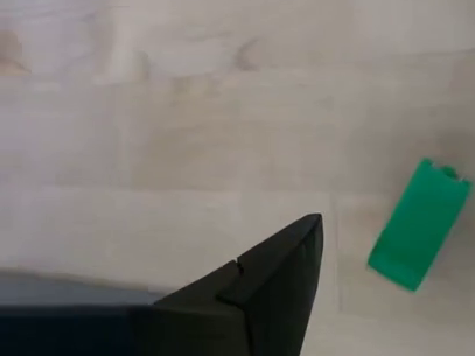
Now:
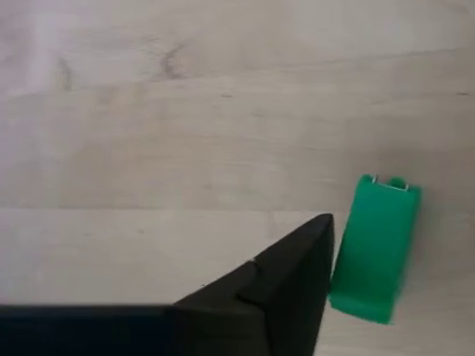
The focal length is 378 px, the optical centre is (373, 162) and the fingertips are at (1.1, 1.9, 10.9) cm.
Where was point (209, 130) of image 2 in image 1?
[276, 118]
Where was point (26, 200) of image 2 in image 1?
[100, 180]
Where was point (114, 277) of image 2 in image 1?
[177, 252]
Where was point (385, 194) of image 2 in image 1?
[437, 181]
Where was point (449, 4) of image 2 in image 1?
out of view
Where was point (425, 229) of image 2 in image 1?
[474, 213]
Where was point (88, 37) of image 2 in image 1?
[167, 33]
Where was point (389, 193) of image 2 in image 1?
[441, 180]
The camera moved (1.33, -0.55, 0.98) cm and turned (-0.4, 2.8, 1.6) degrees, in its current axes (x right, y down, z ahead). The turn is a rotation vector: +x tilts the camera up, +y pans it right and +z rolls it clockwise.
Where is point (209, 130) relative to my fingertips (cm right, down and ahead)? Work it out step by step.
Same point in image 1: (276, 118)
Lens distortion: small
Without the rotation = (276, 118) rotated by (0.4, -2.8, -1.6) degrees = (255, 118)
Parallax in x = 255 - 209 = 46 px
Pixels from centre = 255 - 373 = -118 px
Depth = (focal length * move right - pixels from centre * move ahead) / parallax = (378 * 1.33 - (-118) * 0.98) / 46 = (502.74 - (-115.64)) / 46 = 618.38 / 46 = 13.4 cm
Right of the camera = (x - centre x) * depth / focal length = (209 - 373) * 13.4 / 378 = -5.8 cm
Down from the camera = (y - centre y) * depth / focal length = (130 - 162) * 13.4 / 378 = -1.1 cm
From the fingertips = (right, down, depth) - fingertips = (-5.8, -1.1, 13.4) - (1.1, 1.9, 10.9) = (-6.9, -3.0, 2.5) cm
Between the fingers? no
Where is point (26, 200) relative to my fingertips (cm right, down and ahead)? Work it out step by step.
Same point in image 1: (100, 180)
Lens distortion: small
Without the rotation = (100, 180) rotated by (0.4, -2.8, -1.6) degrees = (72, 186)
Parallax in x = 72 - 26 = 46 px
Pixels from centre = 72 - 373 = -301 px
Depth = (focal length * move right - pixels from centre * move ahead) / parallax = (378 * 1.33 - (-301) * 0.98) / 46 = (502.74 - (-294.98)) / 46 = 797.72 / 46 = 17.3 cm
Right of the camera: about -16.1 cm
Down from the camera: about 1.7 cm
From the fingertips = (right, down, depth) - fingertips = (-16.1, 1.7, 17.3) - (1.1, 1.9, 10.9) = (-17.2, -0.2, 6.4) cm
Between the fingers? no
